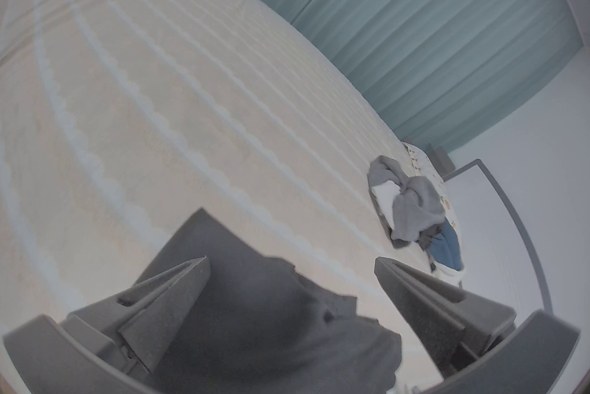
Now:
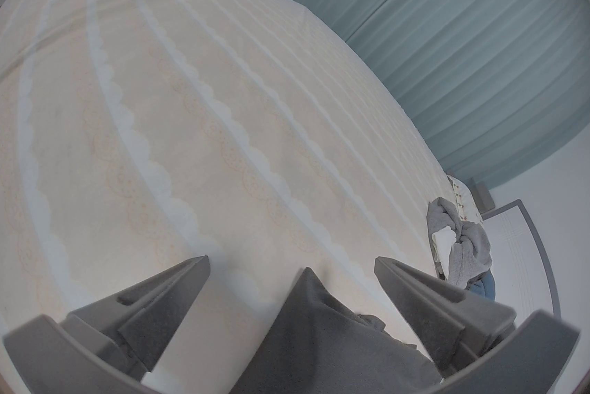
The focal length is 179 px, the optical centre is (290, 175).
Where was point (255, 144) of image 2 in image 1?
[159, 111]
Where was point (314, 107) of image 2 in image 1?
[227, 78]
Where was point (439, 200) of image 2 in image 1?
[381, 158]
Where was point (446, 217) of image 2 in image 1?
[388, 173]
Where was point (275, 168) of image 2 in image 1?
[176, 127]
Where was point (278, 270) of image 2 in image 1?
[171, 206]
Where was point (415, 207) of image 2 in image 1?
[351, 164]
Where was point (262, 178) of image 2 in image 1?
[162, 135]
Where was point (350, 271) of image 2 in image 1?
[255, 213]
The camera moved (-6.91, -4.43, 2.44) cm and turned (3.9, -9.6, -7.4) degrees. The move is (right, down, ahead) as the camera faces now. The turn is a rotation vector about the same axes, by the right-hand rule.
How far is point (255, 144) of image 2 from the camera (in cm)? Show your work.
Match in image 1: (159, 111)
Lens distortion: too large to triangulate
Depth by eye ≈ 15.7 cm
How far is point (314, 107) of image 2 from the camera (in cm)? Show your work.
Match in image 1: (227, 78)
Lens distortion: too large to triangulate
Depth by eye ≈ 24.8 cm
